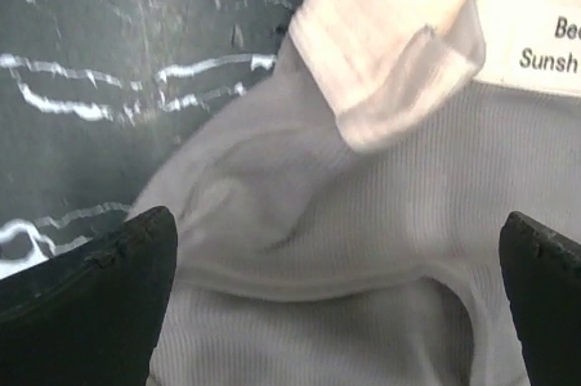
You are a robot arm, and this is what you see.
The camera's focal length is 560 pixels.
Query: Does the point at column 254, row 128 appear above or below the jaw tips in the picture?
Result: above
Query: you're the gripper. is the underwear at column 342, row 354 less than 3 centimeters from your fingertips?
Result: no
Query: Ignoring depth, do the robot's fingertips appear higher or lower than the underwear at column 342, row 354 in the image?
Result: higher
